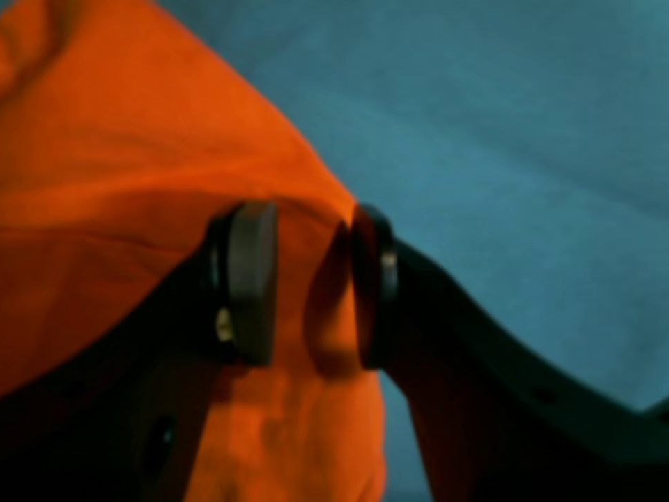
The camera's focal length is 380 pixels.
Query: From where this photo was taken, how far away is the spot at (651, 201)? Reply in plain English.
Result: From where the picture was taken, the spot at (651, 201) is about 15 centimetres away.
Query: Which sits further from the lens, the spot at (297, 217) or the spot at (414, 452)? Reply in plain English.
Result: As for the spot at (414, 452) and the spot at (297, 217), the farther away is the spot at (414, 452).
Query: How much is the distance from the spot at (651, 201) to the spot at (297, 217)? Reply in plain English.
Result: The estimated distance from the spot at (297, 217) to the spot at (651, 201) is 14 centimetres.
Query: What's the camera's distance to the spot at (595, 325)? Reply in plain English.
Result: The camera's distance to the spot at (595, 325) comes out to 15 centimetres.
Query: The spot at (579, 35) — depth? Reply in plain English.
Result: The spot at (579, 35) appears at a camera distance of 14 centimetres.
